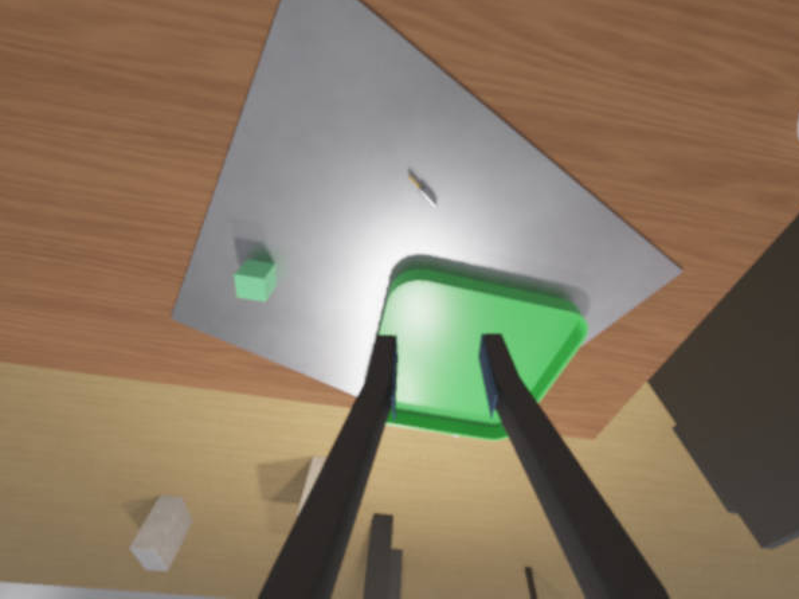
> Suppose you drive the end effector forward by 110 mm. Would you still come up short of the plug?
yep
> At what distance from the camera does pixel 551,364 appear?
469 mm
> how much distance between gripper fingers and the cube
282 mm
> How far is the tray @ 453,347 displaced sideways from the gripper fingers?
41 mm to the right
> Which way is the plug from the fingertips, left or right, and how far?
2 mm to the left
